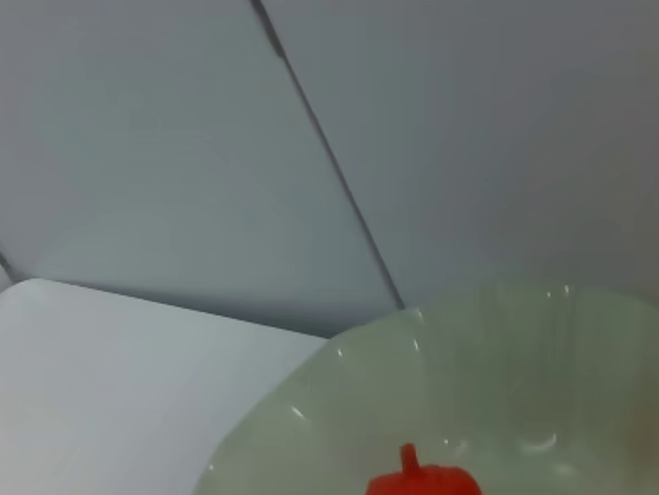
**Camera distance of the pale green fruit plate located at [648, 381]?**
39.5 cm.

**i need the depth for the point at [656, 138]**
34.6 cm.

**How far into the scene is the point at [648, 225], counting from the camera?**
37.5 cm.

